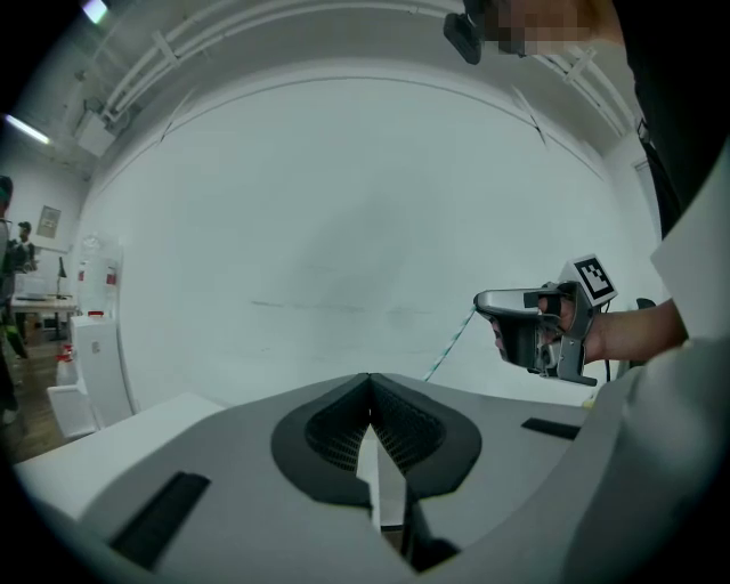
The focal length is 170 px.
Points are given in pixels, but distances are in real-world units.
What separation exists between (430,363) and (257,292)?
53.7cm

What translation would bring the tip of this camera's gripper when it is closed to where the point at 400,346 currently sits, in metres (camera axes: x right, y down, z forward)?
(0.086, 0.094, 0.338)

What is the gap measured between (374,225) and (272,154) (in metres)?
0.48

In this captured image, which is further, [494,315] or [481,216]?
[481,216]

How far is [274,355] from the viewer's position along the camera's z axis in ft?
1.46

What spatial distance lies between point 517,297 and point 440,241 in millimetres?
339

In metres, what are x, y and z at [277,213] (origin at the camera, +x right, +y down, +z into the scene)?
(-0.271, -0.241, 0.470)

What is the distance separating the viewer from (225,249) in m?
0.46

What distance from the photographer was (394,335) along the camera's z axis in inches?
17.73

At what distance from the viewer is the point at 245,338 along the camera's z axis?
0.45 metres

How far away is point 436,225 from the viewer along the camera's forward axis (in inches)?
18.53

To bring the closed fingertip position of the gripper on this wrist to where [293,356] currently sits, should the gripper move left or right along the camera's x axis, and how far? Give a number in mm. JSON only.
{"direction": "left", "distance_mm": 211}

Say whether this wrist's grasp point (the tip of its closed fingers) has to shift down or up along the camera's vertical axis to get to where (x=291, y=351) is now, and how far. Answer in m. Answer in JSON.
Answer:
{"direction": "down", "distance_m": 0.115}

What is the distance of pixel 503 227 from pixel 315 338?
69.6 centimetres

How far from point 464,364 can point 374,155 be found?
0.72 meters

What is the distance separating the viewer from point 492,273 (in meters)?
0.46

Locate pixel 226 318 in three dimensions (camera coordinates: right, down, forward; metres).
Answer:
(-0.437, 0.084, 0.450)

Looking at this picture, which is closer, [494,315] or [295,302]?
[494,315]

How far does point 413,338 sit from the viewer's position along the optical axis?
1.476ft

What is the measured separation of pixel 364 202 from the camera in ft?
1.55

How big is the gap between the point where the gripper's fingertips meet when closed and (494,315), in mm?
178

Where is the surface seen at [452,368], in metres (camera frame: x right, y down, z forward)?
(0.249, 0.223, 0.443)

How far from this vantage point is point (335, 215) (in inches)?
18.53

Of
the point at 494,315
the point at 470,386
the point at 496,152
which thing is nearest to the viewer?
the point at 494,315

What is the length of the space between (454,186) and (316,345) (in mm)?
654

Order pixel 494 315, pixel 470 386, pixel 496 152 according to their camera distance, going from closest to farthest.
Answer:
pixel 494 315 → pixel 470 386 → pixel 496 152

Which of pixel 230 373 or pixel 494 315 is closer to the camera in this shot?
pixel 494 315
